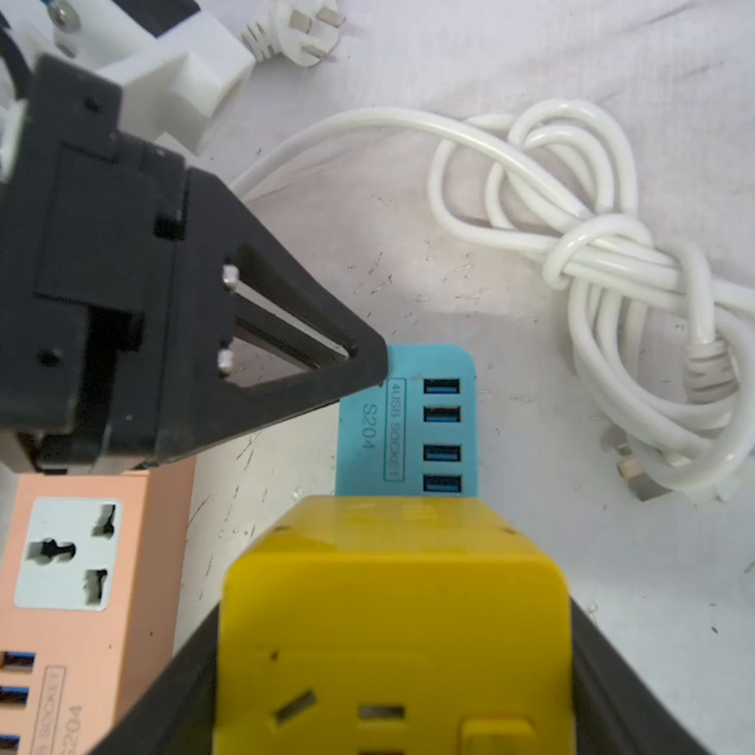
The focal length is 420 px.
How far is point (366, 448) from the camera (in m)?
0.145
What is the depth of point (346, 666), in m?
0.070
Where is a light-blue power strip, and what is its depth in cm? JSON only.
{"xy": [406, 425], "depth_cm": 14.7}
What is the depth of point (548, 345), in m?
0.184
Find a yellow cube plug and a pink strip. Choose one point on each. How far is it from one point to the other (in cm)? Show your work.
Yellow cube plug: pixel (380, 555), depth ≈ 7.2 cm
Pink strip: pixel (78, 588), depth ≈ 14.6 cm
Gap in the image plane ≈ 11.3 cm
Depth gap = 14.6 − 7.2 = 7.4 cm
Total distance = √(gap in the image plane² + depth gap²) = √(11.3² + 7.4²) = 13.5 cm
